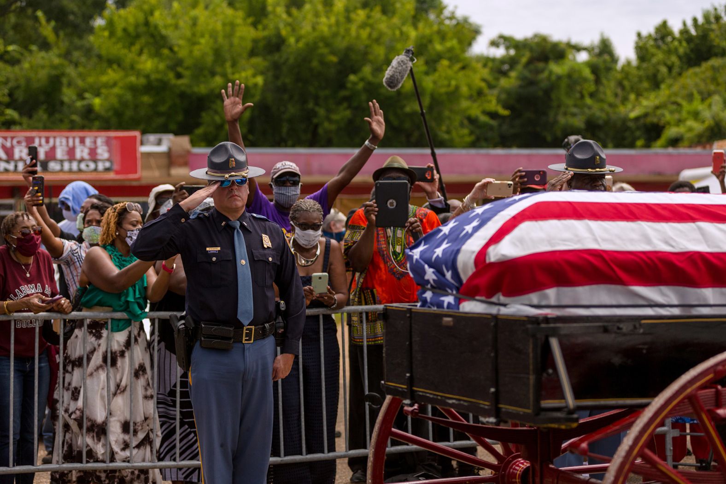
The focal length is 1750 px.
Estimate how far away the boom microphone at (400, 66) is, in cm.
1427.3
